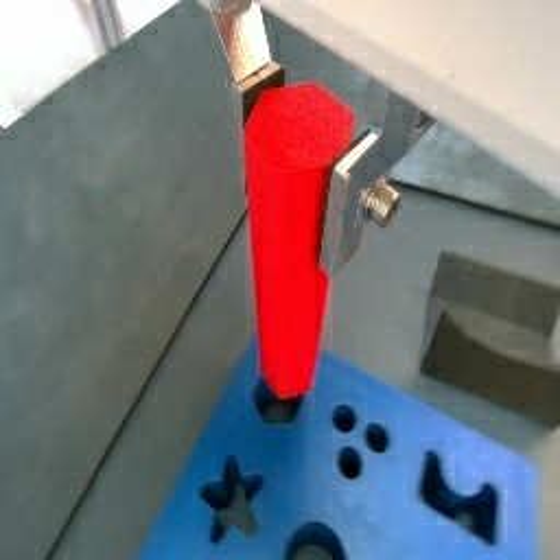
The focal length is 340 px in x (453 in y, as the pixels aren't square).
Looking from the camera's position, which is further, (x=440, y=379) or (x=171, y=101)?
(x=171, y=101)

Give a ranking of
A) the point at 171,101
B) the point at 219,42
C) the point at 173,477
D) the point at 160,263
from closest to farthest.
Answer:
the point at 173,477
the point at 160,263
the point at 171,101
the point at 219,42

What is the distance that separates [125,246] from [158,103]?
141 mm

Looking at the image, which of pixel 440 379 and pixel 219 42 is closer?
pixel 440 379

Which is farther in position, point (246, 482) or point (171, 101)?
point (171, 101)

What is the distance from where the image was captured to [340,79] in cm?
51.0

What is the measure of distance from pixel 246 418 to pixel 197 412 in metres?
0.078

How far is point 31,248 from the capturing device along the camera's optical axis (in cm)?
29.3

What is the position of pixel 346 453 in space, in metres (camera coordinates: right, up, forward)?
(0.056, -0.098, 0.260)

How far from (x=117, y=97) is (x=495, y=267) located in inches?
16.86

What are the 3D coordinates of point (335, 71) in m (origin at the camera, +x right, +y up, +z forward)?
(0.094, 0.238, 0.512)

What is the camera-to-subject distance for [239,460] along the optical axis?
25.5cm

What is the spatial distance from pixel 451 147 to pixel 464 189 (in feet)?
0.152

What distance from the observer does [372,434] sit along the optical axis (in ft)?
0.888

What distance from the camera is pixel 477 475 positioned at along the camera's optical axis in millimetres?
242

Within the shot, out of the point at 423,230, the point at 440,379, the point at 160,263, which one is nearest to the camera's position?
the point at 440,379

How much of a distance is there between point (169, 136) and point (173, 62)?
0.264ft

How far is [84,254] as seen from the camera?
0.320m

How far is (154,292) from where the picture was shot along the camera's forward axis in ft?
1.189

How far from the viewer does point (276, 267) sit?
14.9 centimetres

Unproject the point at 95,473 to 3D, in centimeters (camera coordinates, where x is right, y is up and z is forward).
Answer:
(-15.7, -12.7, 29.9)

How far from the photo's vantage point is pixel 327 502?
0.778 ft

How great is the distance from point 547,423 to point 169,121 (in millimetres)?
454
